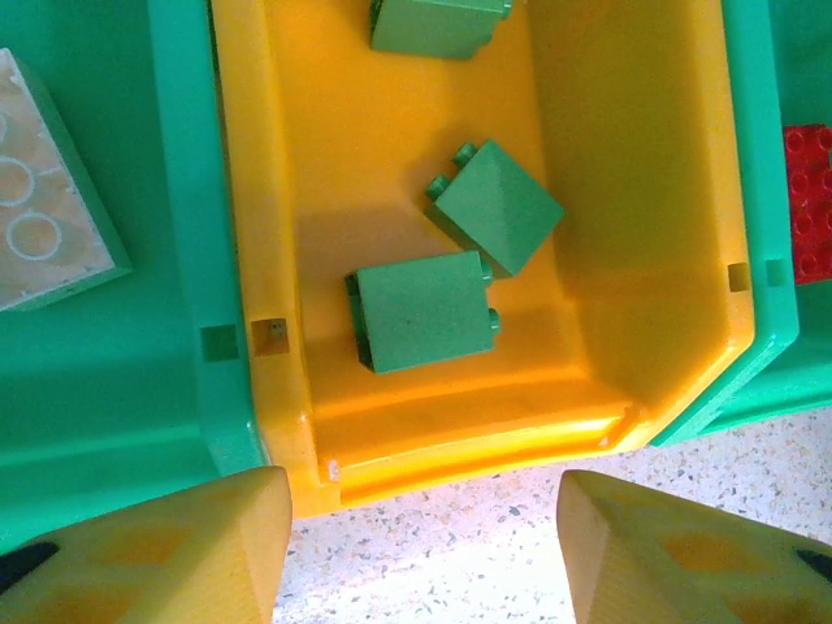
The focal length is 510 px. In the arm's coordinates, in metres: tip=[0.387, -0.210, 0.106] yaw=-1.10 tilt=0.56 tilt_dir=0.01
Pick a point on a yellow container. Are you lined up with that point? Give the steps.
Yellow container: at (455, 441)
Going straight down, the gripper lands at: (375, 439)
Error right in the image ~ 0.023 m
Error up in the image ~ -0.002 m
Image right, in the arm's axes = (cos(yaw), sin(yaw)) = (cos(-1.10), sin(-1.10)) = (0.454, -0.891)
Image up, in the arm's axes = (-sin(yaw), cos(yaw)) = (0.891, 0.454)
Move = error right * image right + error up * image up = 0.023 * (0.454, -0.891) + (-0.002) * (0.891, 0.454) = (0.009, -0.021) m
New position = tip + move = (0.387, -0.210) + (0.009, -0.021) = (0.396, -0.231) m
Distance to move = sqrt(0.009**2 + (-0.021)**2) = 0.023 m
Lined up (within 0.02 m)? 0.023 >= 0.02, so no
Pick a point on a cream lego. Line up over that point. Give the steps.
Cream lego: at (39, 195)
Going straight down, the gripper lands at: (375, 439)
Error right in the image ~ -0.091 m
Error up in the image ~ 0.066 m
Image right, in the arm's axes = (cos(yaw), sin(yaw)) = (cos(-1.10), sin(-1.10)) = (0.454, -0.891)
Image up, in the arm's axes = (-sin(yaw), cos(yaw)) = (0.891, 0.454)
Move = error right * image right + error up * image up = -0.091 * (0.454, -0.891) + 0.066 * (0.891, 0.454) = (0.017, 0.111) m
New position = tip + move = (0.387, -0.210) + (0.017, 0.111) = (0.404, -0.099) m
Distance to move = sqrt(0.017**2 + 0.111**2) = 0.112 m
Lined up already (within 0.02 m)? 0.112 >= 0.02, so no
